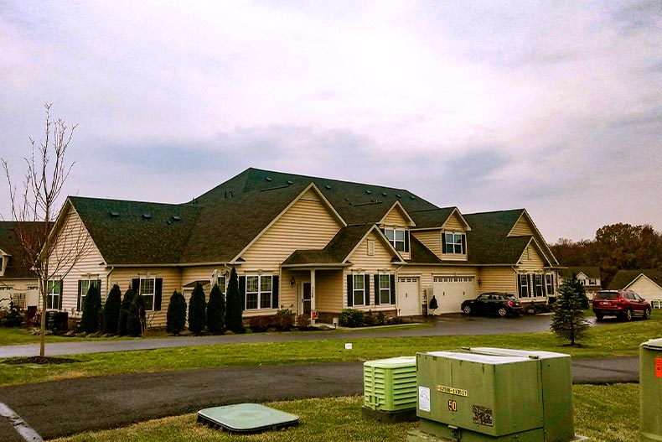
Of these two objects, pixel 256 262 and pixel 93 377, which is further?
pixel 256 262

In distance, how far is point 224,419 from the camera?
7.92 metres

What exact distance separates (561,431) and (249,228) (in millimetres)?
21988

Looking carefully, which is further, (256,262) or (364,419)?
(256,262)

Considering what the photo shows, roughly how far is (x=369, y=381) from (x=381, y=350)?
8.56 metres

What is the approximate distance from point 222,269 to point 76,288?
8.17 meters

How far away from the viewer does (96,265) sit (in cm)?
2592

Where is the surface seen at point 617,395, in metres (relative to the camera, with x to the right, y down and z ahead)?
(5.66, 3.45, 10.76)

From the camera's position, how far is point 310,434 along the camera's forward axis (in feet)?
24.5

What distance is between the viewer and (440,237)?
36469mm

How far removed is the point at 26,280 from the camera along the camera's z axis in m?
37.3

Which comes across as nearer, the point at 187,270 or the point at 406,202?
the point at 187,270

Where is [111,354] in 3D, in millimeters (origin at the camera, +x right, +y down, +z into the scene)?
(-6310, 3837, 15656)

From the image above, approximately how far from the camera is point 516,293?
37469 mm

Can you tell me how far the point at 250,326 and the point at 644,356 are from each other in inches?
805

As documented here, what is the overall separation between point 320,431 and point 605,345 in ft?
49.2

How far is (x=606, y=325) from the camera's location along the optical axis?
89.4 ft

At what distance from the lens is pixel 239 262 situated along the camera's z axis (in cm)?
2514

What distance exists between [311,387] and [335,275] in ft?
55.0

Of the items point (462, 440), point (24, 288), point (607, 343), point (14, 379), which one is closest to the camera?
point (462, 440)

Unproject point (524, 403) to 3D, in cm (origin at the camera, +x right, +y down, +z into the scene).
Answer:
(203, 191, 568)

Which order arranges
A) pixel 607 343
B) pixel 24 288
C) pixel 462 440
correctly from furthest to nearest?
pixel 24 288 > pixel 607 343 > pixel 462 440

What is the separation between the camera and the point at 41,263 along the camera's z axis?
14.6m
